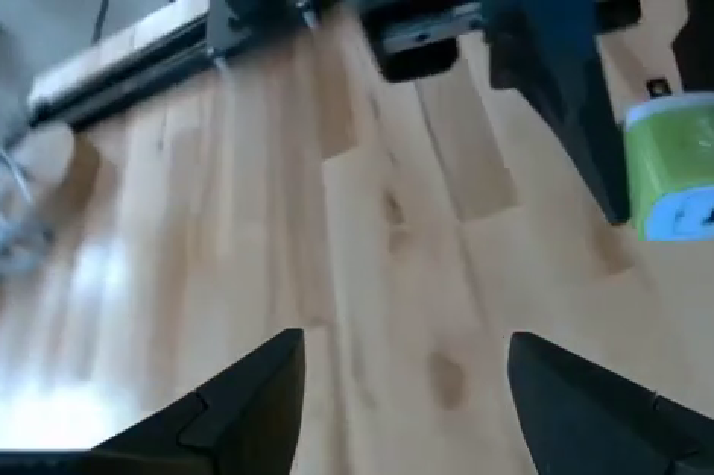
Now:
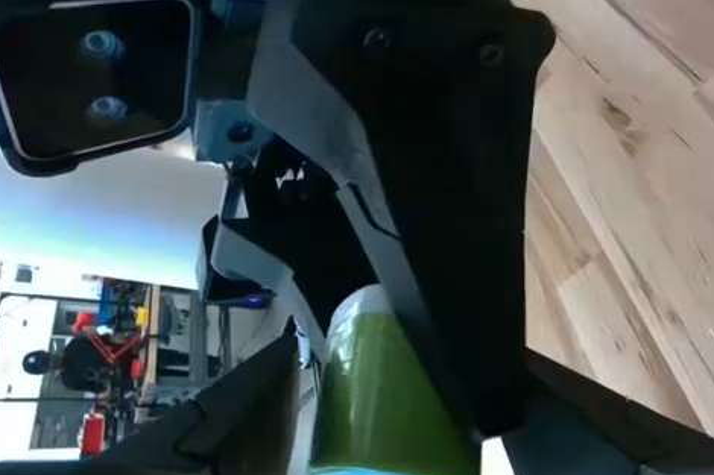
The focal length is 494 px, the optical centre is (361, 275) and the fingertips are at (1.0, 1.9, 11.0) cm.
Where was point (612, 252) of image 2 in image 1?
[343, 326]
